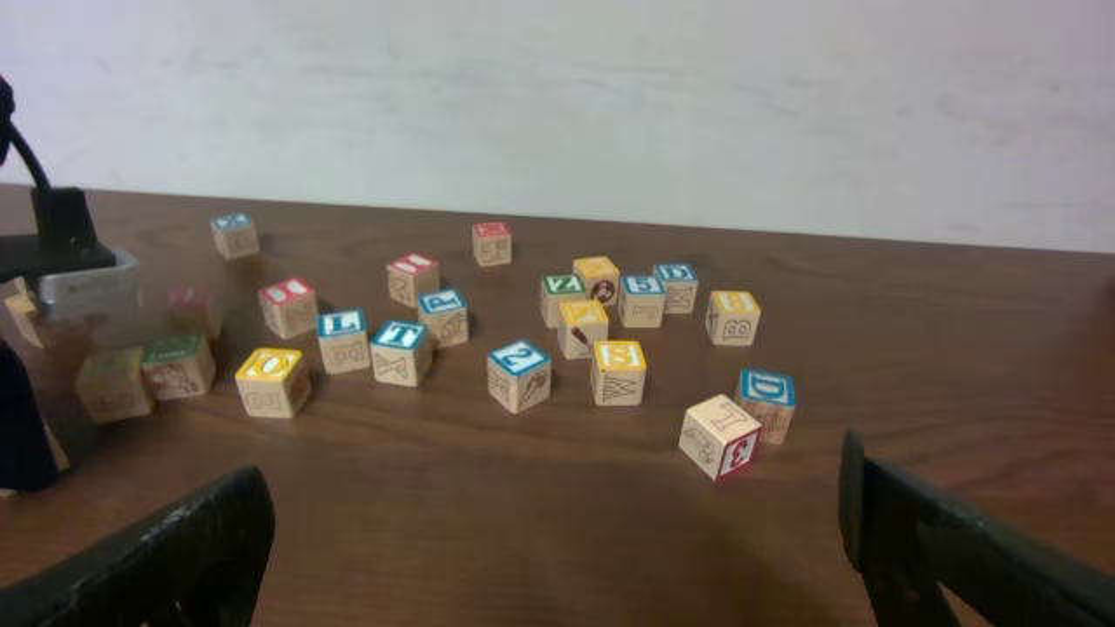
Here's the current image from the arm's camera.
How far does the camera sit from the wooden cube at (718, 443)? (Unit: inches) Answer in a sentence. The wooden cube at (718, 443) has a depth from the camera of 11.8 inches.
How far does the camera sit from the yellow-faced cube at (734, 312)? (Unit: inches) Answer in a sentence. The yellow-faced cube at (734, 312) has a depth from the camera of 16.0 inches.
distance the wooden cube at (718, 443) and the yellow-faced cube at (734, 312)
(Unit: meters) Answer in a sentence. A straight line from the wooden cube at (718, 443) to the yellow-faced cube at (734, 312) would be 0.132 meters long.
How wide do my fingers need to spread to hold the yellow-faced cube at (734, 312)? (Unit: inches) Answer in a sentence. To grasp the yellow-faced cube at (734, 312), the gripper must open about 1.4 inches.
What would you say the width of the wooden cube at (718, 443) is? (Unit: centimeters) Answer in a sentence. The breadth of the wooden cube at (718, 443) is about 4.7 centimeters.
